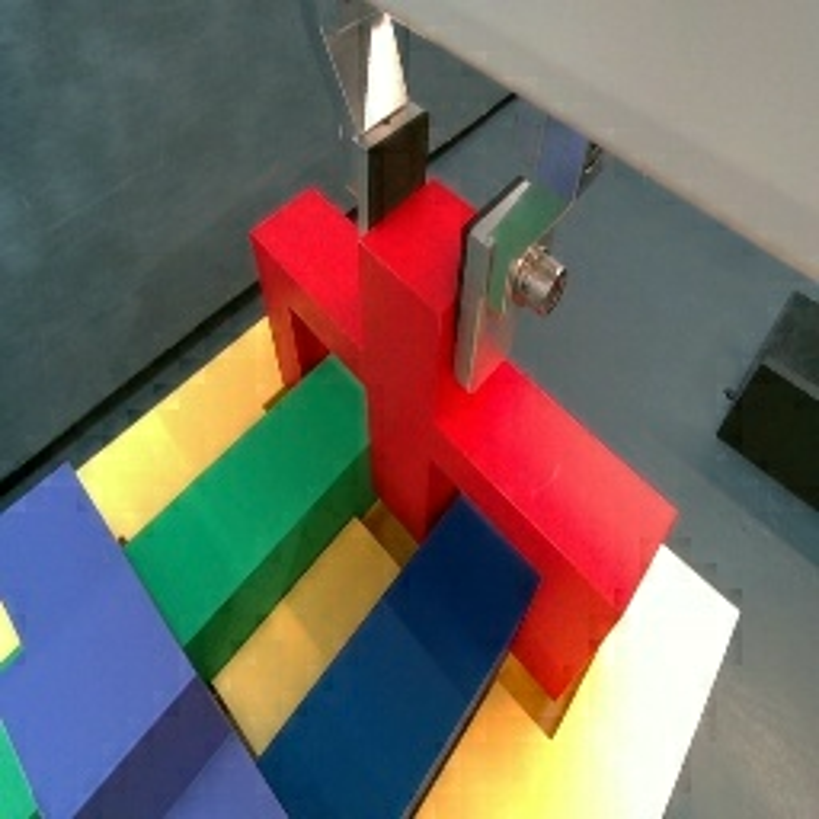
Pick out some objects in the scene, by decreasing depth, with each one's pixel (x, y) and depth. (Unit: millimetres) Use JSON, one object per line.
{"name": "yellow board", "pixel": [148, 465], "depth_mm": 216}
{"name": "yellow board", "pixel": [299, 638], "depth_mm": 182}
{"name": "yellow board", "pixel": [625, 737], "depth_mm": 168}
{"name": "green block", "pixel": [222, 555], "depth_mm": 167}
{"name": "dark blue block", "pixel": [372, 737], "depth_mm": 137}
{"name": "green block", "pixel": [539, 206], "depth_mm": 107}
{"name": "dark blue block", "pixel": [103, 715], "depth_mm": 99}

